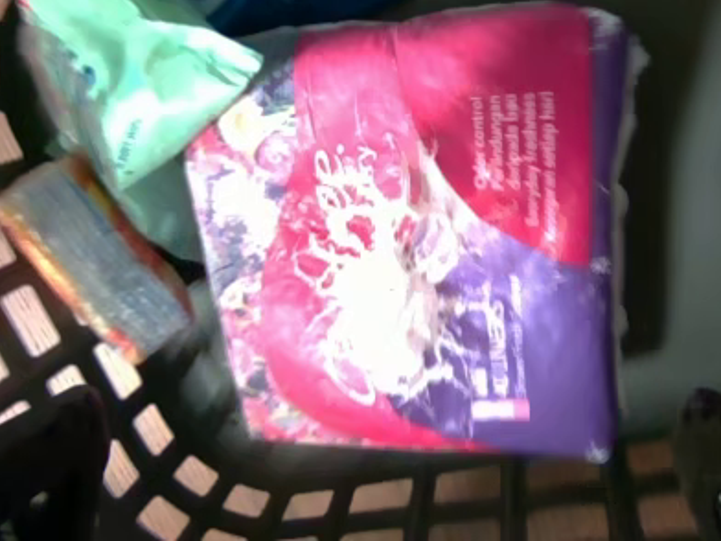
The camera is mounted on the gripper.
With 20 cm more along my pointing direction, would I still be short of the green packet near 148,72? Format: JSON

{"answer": false}

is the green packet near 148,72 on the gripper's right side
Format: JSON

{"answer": false}

